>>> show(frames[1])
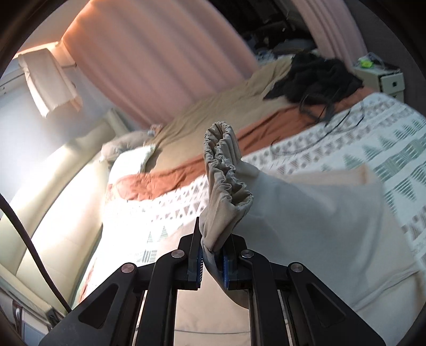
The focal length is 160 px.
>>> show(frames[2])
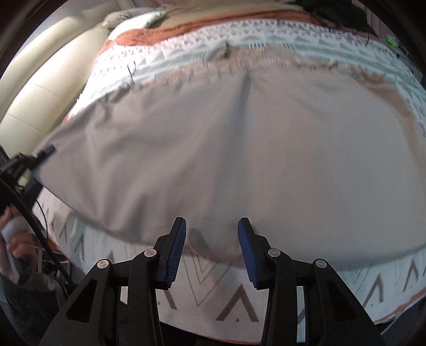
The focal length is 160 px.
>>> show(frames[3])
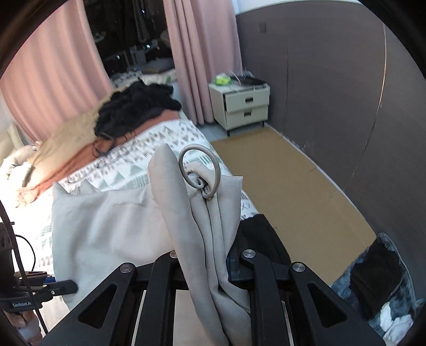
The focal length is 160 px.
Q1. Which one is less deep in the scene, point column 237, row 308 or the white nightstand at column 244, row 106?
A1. That's point column 237, row 308.

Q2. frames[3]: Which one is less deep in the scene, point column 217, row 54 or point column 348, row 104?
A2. Looks like point column 348, row 104.

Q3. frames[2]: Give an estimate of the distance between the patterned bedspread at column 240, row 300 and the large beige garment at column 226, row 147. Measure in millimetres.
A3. Approximately 168 mm.

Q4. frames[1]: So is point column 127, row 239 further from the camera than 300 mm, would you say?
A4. yes

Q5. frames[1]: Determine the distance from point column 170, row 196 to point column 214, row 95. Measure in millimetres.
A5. Best guess: 875 mm.

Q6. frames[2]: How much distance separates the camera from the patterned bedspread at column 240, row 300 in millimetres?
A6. Approximately 126 mm.

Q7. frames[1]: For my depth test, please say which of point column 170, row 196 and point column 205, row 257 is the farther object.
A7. Looks like point column 170, row 196.

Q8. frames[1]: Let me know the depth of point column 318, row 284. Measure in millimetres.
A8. Its depth is about 52 mm.

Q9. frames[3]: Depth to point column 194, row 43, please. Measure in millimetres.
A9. Point column 194, row 43 sits about 1046 mm away.

